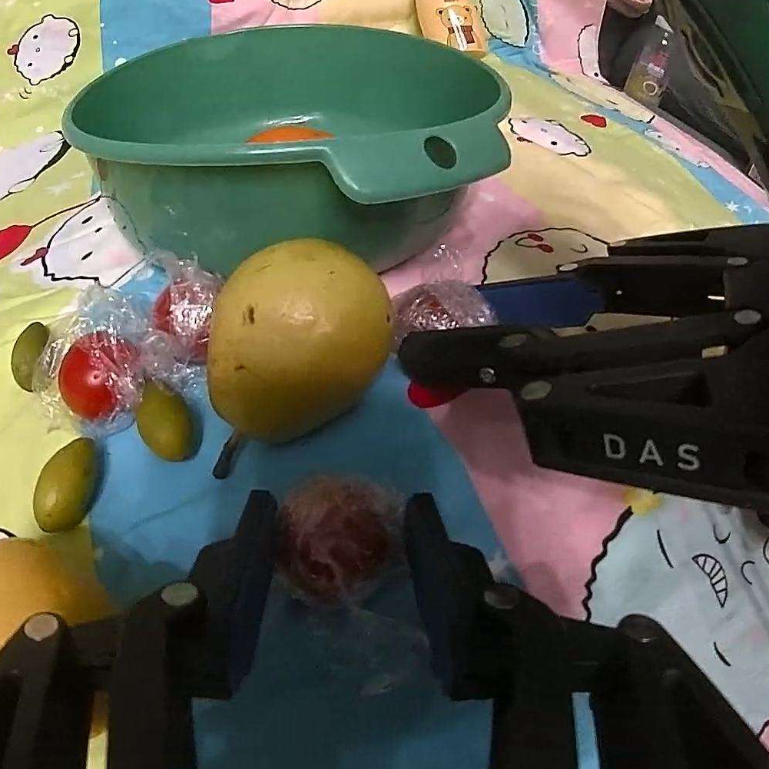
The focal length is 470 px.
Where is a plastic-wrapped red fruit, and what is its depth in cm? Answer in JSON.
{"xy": [339, 525], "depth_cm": 11.0}
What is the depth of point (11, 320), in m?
0.185
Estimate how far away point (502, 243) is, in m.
0.215
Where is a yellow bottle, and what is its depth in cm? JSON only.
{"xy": [445, 15], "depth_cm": 39.0}
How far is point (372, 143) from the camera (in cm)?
12.4
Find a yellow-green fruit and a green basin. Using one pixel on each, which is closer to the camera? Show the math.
Yellow-green fruit: at (300, 331), depth ≈ 12.4 cm
Green basin: at (412, 112), depth ≈ 25.4 cm
Depths: 12.4 < 25.4
Closer to the camera: yellow-green fruit
